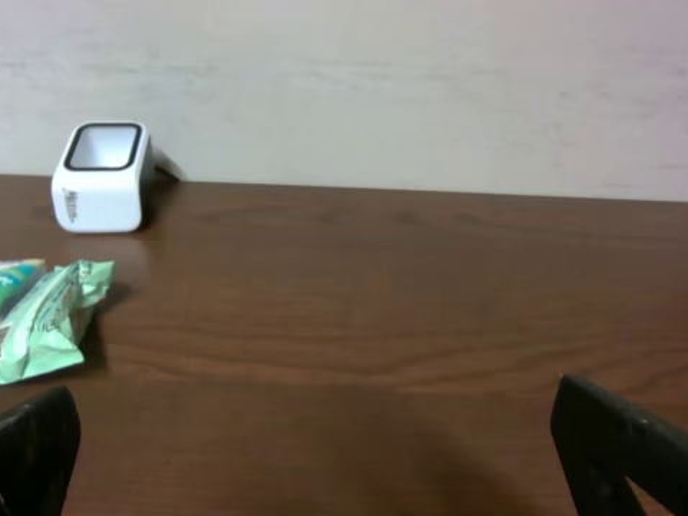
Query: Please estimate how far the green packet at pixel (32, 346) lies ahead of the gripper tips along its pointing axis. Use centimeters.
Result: 17
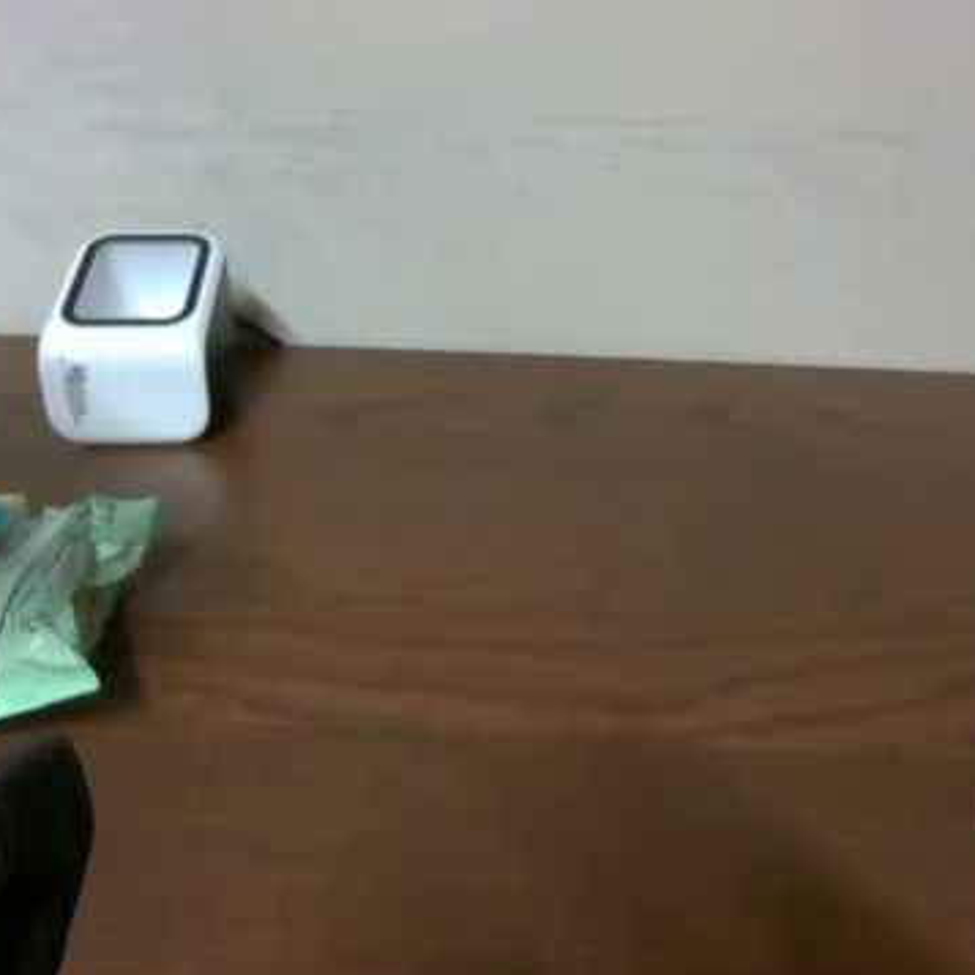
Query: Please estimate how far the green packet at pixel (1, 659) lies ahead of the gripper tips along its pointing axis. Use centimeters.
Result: 17
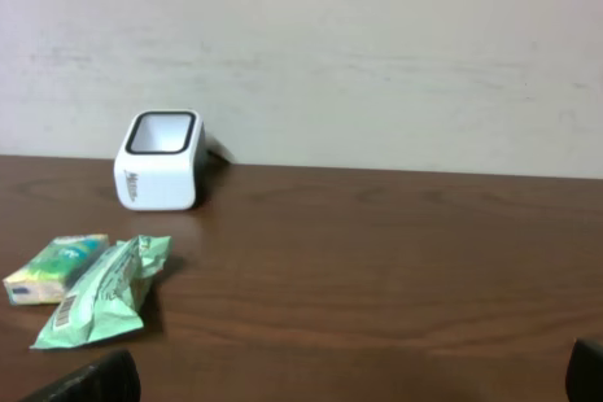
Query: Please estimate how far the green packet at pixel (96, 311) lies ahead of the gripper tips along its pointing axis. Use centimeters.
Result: 17
